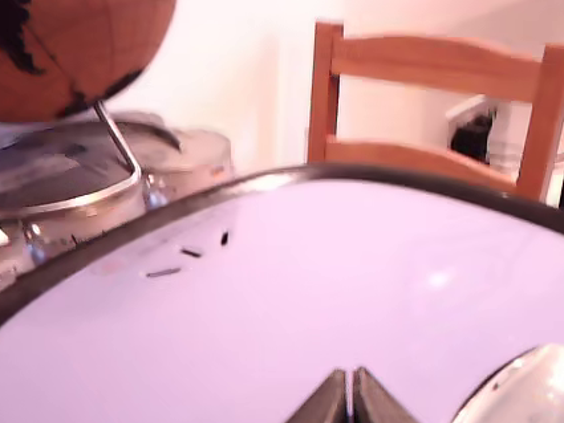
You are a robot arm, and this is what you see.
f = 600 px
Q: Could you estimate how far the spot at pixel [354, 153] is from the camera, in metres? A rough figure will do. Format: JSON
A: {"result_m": 0.84}
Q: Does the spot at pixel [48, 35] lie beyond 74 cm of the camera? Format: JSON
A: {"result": false}
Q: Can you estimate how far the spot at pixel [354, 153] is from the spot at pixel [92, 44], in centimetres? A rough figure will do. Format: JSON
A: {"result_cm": 47}
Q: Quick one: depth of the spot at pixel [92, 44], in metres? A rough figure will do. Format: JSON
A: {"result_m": 0.43}
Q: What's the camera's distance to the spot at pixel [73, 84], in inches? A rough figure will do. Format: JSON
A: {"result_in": 17}
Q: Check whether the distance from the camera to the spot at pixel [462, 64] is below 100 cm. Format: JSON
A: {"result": true}
